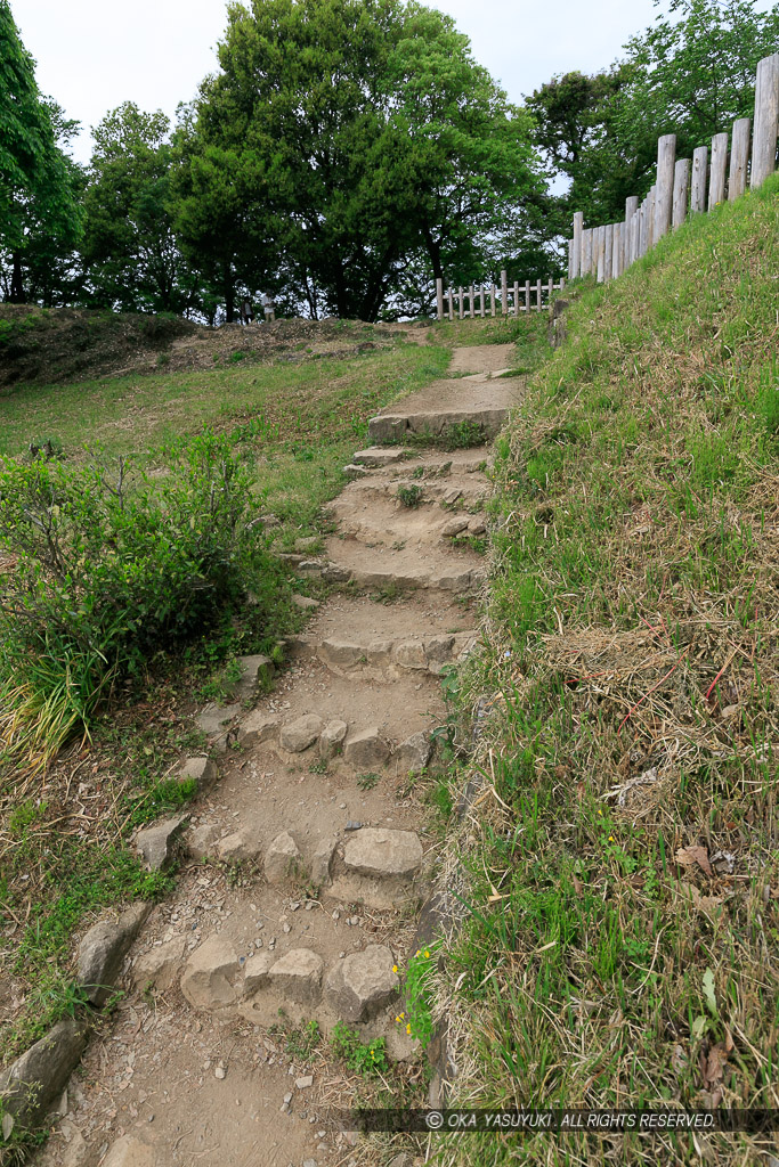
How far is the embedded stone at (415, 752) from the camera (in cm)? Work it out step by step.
Edge pixels: (416, 732), (416, 773)
Actual size ≈ 20.5 cm
Apparent size = 773 − 732 = 41 px
Focal length ≈ 650 px
Distance from the camera = focal length × actual size ÷ apparent size = 650 × 20.5 ÷ 41 = 325.0 cm
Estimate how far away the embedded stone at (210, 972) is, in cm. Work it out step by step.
Edge pixels: (213, 936), (213, 1009)
Actual size ≈ 29.8 cm
Apparent size = 1009 − 936 = 73 px
Distance from the camera = focal length × actual size ÷ apparent size = 650 × 29.8 ÷ 73 = 265.3 cm
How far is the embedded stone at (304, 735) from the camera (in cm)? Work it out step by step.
Edge pixels: (280, 746), (323, 721)
Actual size ≈ 27.3 cm
Apparent size = √((323 − 280)² + (746 − 721)²) = 50 px
Distance from the camera = focal length × actual size ÷ apparent size = 650 × 27.3 ÷ 50 = 354.9 cm
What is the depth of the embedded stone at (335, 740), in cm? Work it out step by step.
Edge pixels: (338, 719), (324, 759)
Actual size ≈ 22.9 cm
Apparent size = √((338 − 324)² + (759 − 719)²) = 42 px
Distance from the camera = focal length × actual size ÷ apparent size = 650 × 22.9 ÷ 42 = 354.4 cm
